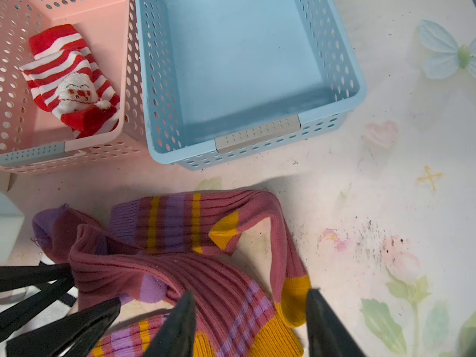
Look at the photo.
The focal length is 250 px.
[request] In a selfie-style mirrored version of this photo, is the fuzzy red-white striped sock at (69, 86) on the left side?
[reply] no
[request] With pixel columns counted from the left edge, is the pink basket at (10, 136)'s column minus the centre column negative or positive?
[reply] negative
